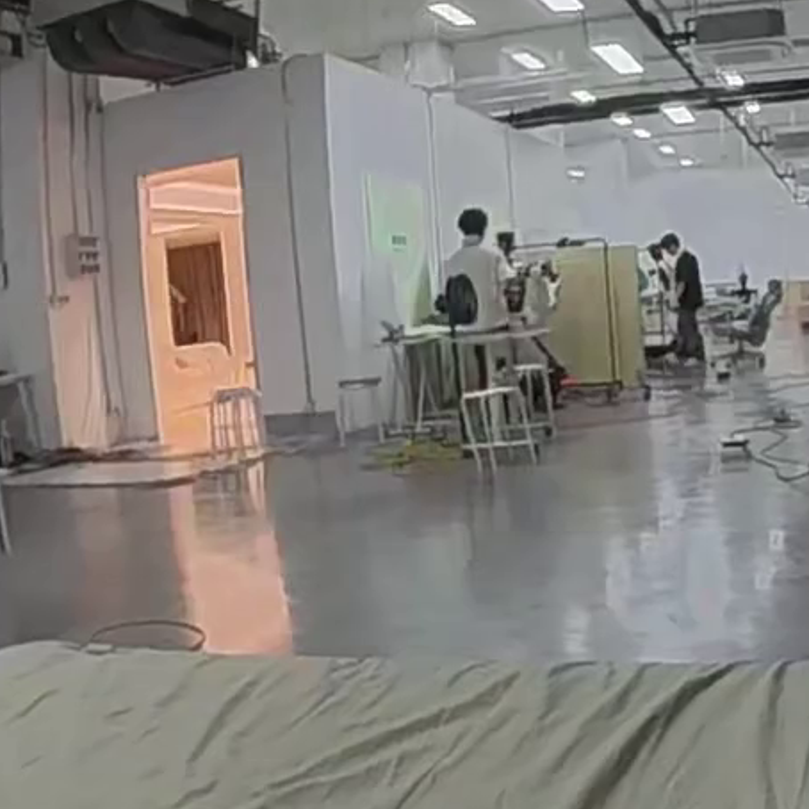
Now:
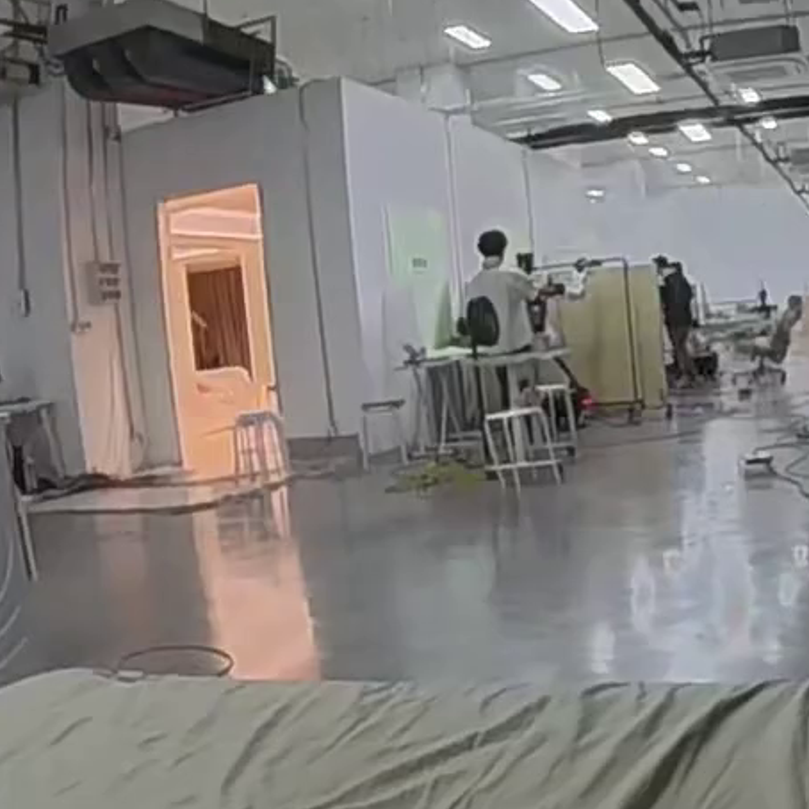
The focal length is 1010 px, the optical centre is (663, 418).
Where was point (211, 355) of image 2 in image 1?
[189, 330]
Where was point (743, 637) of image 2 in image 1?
[717, 619]
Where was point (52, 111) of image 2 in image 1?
[33, 83]
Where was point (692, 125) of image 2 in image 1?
[675, 107]
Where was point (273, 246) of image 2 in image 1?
[253, 222]
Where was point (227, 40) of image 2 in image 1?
[210, 13]
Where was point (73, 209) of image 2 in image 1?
[53, 182]
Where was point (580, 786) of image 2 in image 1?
[545, 763]
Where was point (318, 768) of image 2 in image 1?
[284, 743]
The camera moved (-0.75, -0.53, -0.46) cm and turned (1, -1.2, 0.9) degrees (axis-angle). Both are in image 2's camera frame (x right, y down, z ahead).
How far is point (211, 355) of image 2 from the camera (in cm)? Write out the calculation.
Match in image 1: (189, 330)
Lens distortion: too large to triangulate
Estimated depth ≈ 755.2 cm
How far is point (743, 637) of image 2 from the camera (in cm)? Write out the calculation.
Match in image 1: (717, 619)
Lens distortion: small
Without the rotation = (717, 619) rotated by (-1, 1.2, -0.9) degrees = (742, 637)
Parallax in x = 742 - 743 = -1 px, too small to triangulate
Estimated depth ≈ 292.9 cm
